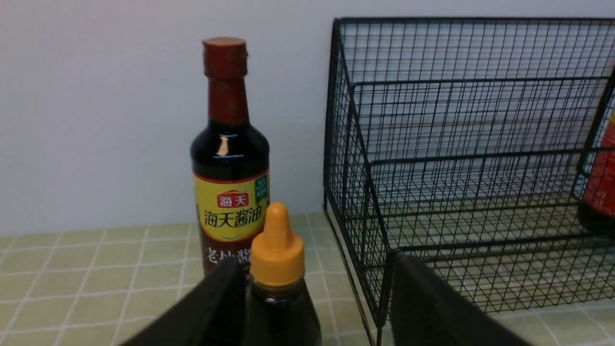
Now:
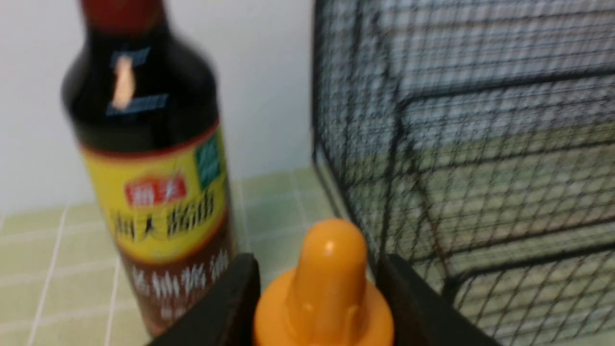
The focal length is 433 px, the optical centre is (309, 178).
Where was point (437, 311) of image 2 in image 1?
on the gripper
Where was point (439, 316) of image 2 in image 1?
on the gripper
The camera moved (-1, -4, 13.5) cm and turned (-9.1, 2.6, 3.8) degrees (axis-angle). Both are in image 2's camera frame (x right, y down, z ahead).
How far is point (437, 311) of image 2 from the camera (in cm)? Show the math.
Match in image 1: it moves with the camera, so can't triangulate
Estimated depth ≈ 8.5 cm
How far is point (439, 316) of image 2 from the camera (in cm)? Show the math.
Match in image 1: it moves with the camera, so can't triangulate
Estimated depth ≈ 8.3 cm
